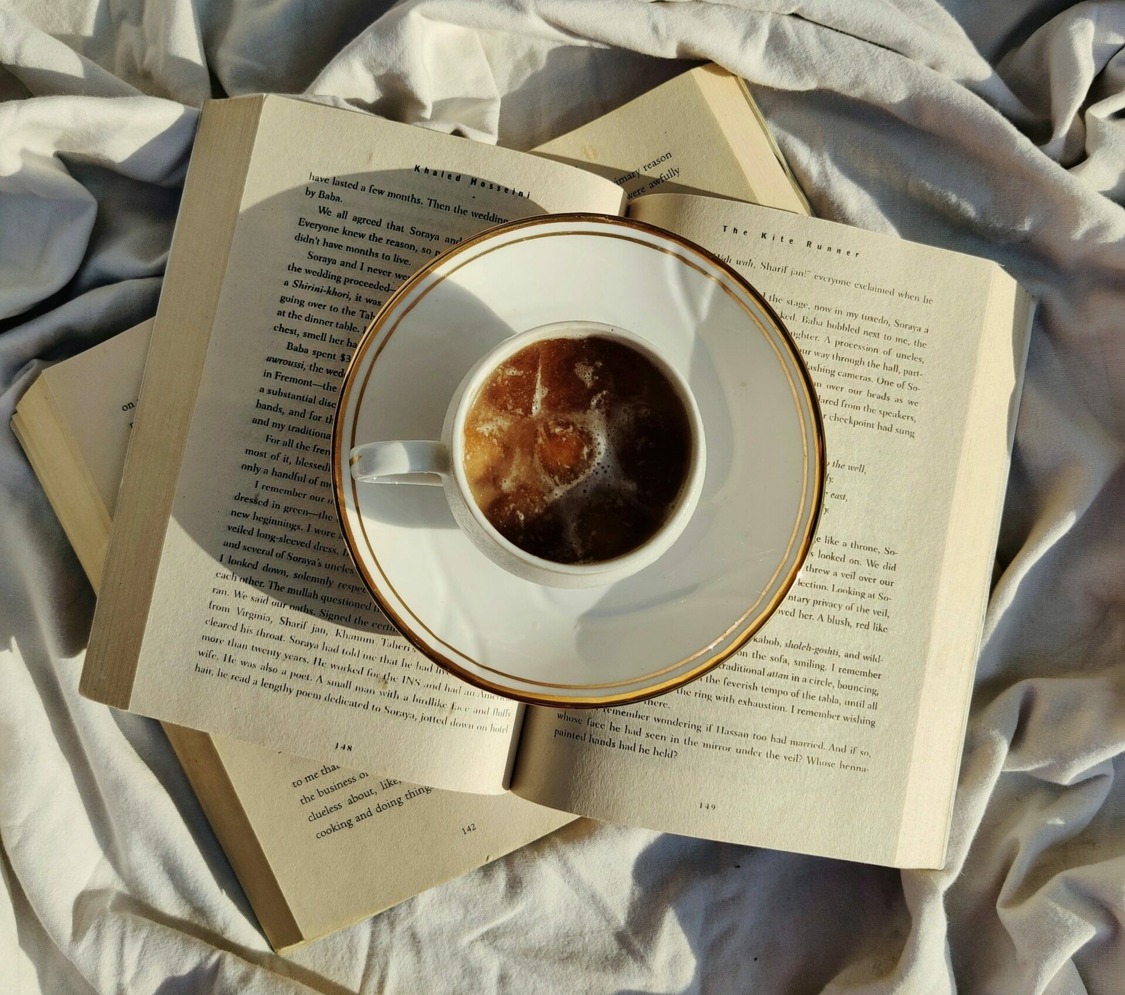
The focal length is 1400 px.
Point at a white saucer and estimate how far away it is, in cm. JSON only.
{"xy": [718, 532], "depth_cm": 42.6}
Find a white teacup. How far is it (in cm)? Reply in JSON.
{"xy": [460, 493], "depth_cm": 39.3}
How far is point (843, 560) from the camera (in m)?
0.46
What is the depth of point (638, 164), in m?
0.47
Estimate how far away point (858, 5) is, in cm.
47.6
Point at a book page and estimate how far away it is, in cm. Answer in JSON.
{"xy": [270, 452], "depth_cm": 44.5}
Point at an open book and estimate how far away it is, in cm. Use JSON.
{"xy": [683, 752], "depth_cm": 45.0}
